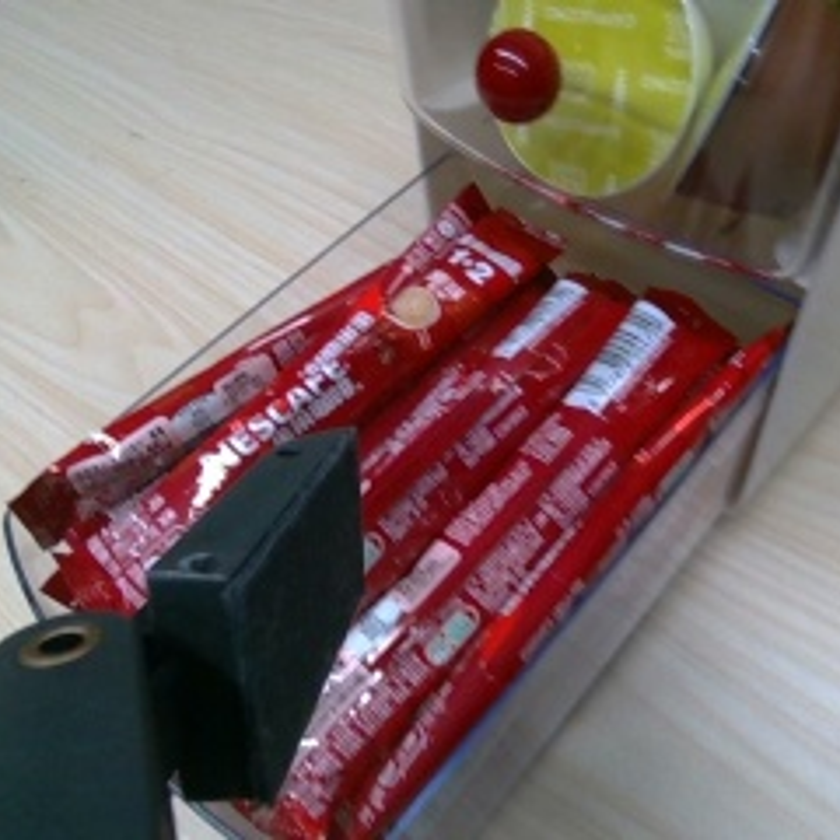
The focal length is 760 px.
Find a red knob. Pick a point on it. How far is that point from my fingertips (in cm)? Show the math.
Where the fingertips would meet: at (597, 478), depth ≈ 11.2 cm
Red knob: at (516, 61), depth ≈ 14.4 cm
Forward = object depth − fingertip depth = 14.4 − 11.2 = 3.2 cm
Right of the fingertips ≈ -1.3 cm
Down from the fingertips ≈ -7.7 cm
Distance = √(forward² + right² + down²) = √(3.2² + (-1.3)² + (-7.7)²) = 8.4 cm
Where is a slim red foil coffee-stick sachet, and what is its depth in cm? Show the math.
Location: (411, 313)
Opposite edges: (74, 593), (522, 228)
Size in the image = √((522 − 74)² + (593 − 228)²) = 578 px
Physical size ≈ 14.5 cm
Distance = focal length × physical size ÷ size in the image = 760 × 14.5 ÷ 578 = 19.1 cm
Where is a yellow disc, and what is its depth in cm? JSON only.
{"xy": [596, 145], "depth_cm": 17.0}
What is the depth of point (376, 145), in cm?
39.3
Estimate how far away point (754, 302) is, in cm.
17.8
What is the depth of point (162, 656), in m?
0.065
